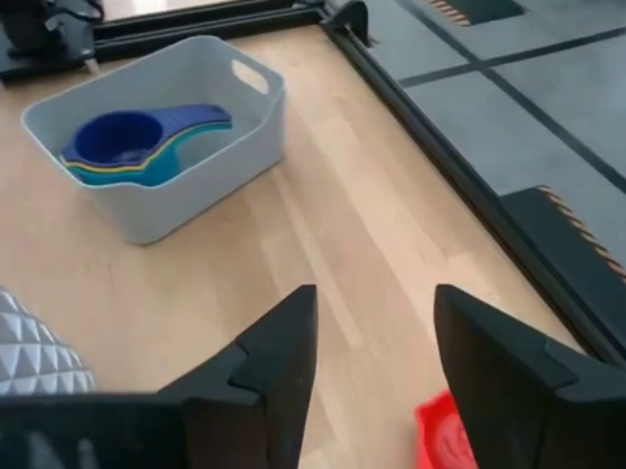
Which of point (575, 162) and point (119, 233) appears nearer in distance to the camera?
point (119, 233)

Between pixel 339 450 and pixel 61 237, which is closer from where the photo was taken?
pixel 339 450

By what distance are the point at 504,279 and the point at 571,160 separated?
1.638m

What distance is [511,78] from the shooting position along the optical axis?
80.01 inches

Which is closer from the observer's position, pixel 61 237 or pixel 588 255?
pixel 61 237

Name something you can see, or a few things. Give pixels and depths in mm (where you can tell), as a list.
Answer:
- basket (247,130)
- red measuring cup (449,430): 253 mm
- purple cup (129,136): 403 mm

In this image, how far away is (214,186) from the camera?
0.383 metres

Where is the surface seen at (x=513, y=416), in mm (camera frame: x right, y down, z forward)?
(34, 31, 69)

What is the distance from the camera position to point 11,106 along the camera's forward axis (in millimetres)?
506

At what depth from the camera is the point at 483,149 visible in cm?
170.7

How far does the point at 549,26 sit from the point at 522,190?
4.784 ft

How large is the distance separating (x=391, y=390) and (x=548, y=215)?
4.688 feet

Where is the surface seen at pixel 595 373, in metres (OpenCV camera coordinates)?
(0.042, 0.020, 0.059)

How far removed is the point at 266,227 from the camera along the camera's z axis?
384 millimetres

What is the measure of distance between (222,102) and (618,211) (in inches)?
62.92

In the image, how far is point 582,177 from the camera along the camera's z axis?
160.1 cm

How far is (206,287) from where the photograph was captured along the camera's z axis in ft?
1.141

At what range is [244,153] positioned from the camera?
385 millimetres
